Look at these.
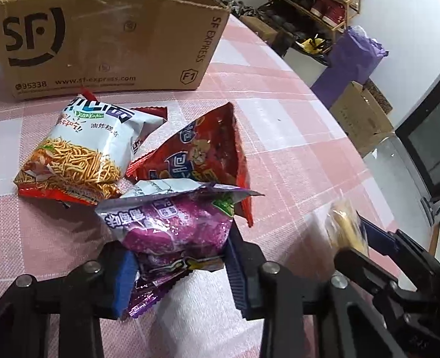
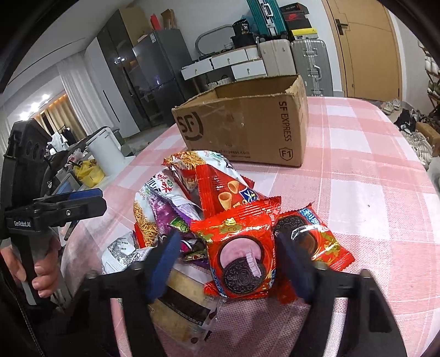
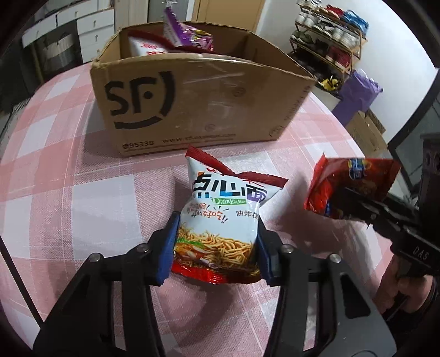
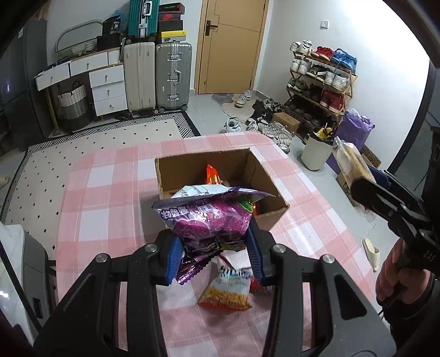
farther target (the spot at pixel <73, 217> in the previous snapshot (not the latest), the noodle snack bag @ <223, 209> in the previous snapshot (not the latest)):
the spot at pixel <73, 217> in the previous snapshot (not the latest)
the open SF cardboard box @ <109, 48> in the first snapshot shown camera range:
17.8 cm
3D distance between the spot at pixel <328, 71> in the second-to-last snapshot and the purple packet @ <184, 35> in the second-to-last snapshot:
202.1 cm
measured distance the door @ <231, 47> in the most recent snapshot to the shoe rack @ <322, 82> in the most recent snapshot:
191.0 cm
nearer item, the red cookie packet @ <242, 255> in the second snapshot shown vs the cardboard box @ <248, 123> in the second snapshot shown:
the red cookie packet
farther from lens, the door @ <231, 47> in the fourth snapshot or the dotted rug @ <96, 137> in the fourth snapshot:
the door
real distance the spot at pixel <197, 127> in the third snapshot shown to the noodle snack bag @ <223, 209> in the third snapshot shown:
10.6 cm
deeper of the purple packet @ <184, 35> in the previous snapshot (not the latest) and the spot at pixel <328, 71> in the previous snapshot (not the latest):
the spot at pixel <328, 71> in the previous snapshot (not the latest)
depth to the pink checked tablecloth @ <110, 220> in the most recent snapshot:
38.3 cm
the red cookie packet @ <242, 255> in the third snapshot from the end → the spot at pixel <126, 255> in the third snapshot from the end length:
14.8 cm
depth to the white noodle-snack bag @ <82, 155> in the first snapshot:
13.3 cm
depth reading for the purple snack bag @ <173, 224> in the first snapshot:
9.9 cm
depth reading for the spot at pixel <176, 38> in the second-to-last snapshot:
14.0 cm
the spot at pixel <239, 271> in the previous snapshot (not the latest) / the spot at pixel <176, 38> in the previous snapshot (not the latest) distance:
22.6 cm
